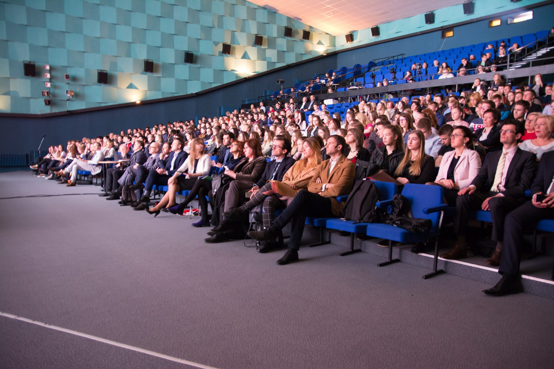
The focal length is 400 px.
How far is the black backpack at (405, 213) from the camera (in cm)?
289.6
